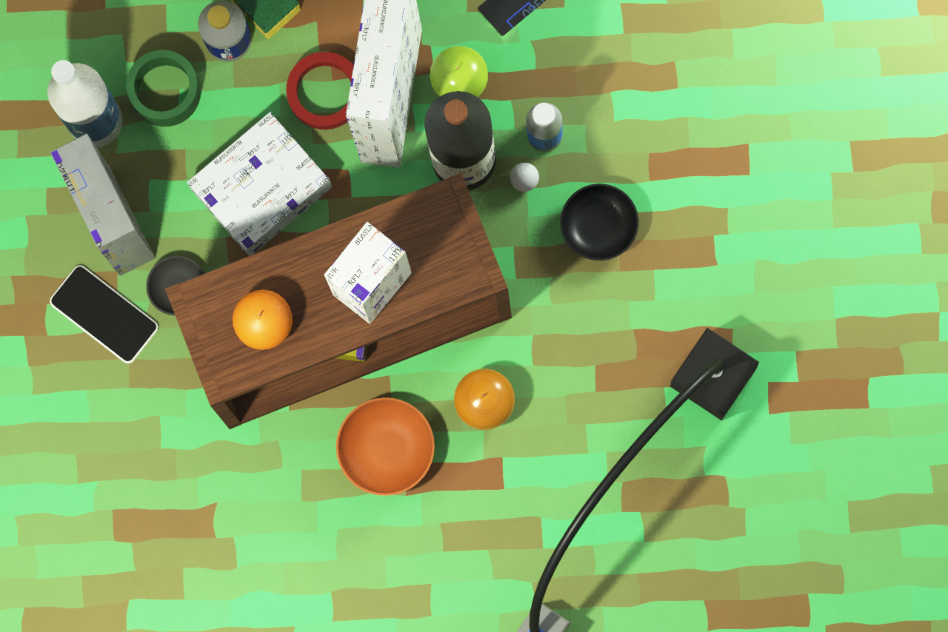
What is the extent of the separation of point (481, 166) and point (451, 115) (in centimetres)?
19.9

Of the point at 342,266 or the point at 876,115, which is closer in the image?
the point at 342,266

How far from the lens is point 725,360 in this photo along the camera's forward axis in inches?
182.30

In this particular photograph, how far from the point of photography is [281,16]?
4749 mm

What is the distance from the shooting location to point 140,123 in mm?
4774

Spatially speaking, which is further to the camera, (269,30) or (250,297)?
(269,30)

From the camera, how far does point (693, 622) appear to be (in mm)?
4642

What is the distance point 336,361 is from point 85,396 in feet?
1.14

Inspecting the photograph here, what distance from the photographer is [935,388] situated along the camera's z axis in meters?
4.68

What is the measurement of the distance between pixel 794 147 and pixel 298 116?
68.3 cm

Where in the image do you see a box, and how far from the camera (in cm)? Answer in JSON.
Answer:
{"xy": [259, 184], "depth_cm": 469.8}

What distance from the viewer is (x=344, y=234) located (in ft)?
14.72

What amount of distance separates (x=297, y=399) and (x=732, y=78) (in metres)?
0.74

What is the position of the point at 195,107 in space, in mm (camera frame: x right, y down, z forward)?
(-385, -288, 4763)

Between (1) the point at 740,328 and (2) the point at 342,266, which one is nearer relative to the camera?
(2) the point at 342,266

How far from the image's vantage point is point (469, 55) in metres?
4.71

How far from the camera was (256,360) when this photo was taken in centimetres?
446.4

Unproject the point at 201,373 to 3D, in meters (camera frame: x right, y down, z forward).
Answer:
(-0.353, 0.074, 4.463)
